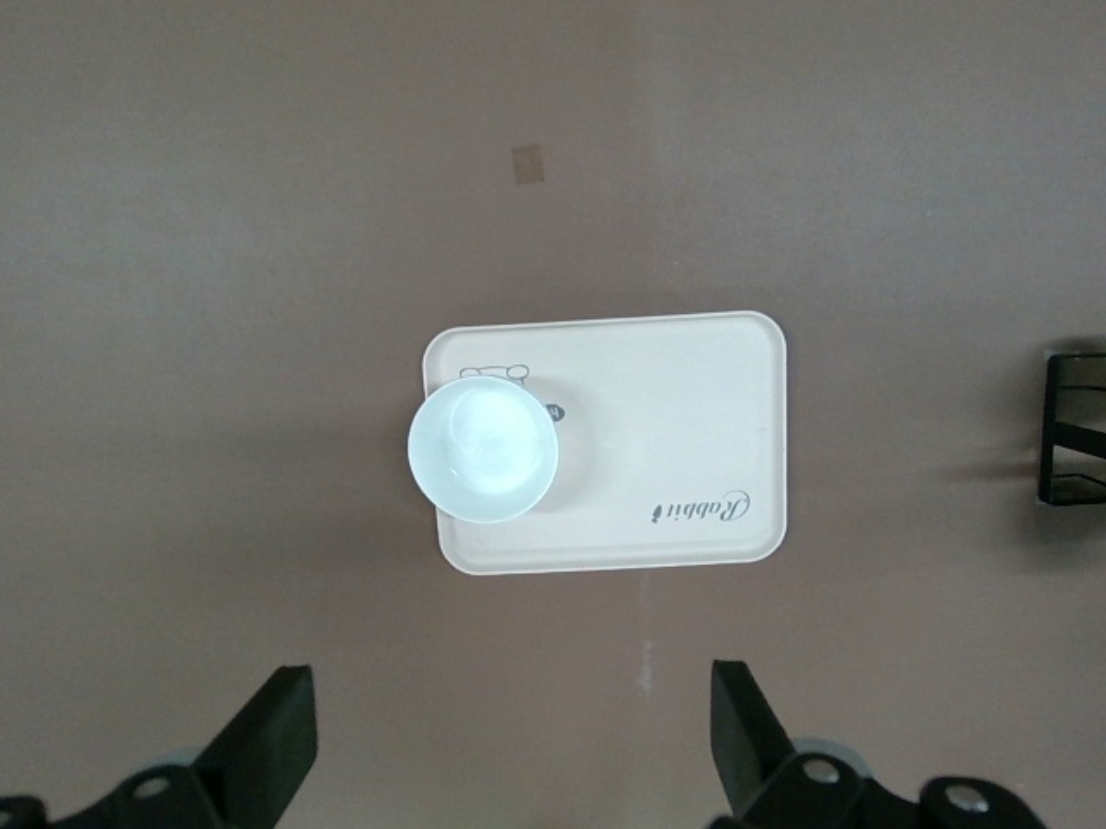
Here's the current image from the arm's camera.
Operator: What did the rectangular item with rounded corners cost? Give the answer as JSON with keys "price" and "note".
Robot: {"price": null, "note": "The photo doesn't show what it cost, so I can't tell."}
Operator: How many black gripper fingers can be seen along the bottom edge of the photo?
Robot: Two gripper fingers
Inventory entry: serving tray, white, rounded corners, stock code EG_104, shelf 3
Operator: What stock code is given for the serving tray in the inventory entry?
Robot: EG_104
Operator: How wide should I open the fingers to get around the bowl at x=486, y=451 (cm)? Just the number.
Robot: 12.0
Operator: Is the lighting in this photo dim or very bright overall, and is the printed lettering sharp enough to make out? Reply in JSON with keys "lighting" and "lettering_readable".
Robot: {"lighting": "dim", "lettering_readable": true}
